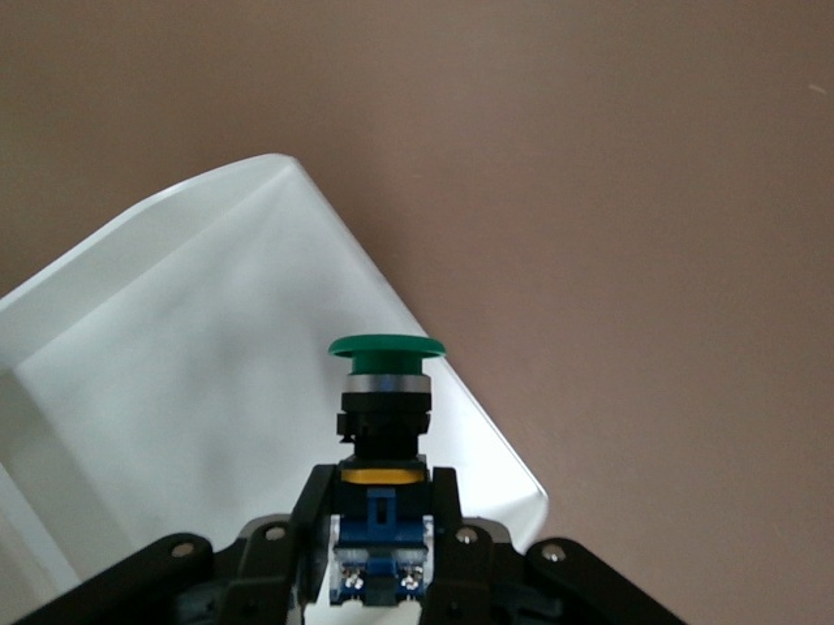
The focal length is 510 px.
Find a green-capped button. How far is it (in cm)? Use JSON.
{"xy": [395, 354], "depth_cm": 15.6}
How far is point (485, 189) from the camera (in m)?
0.379
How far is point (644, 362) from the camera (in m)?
0.366
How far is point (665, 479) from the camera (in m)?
0.361
